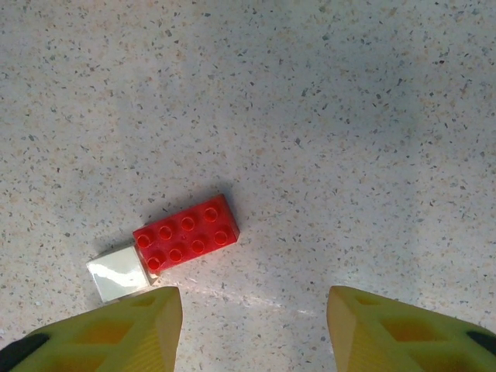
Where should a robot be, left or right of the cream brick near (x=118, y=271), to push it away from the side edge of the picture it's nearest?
left
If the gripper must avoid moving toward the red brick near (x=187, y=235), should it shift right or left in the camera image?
right
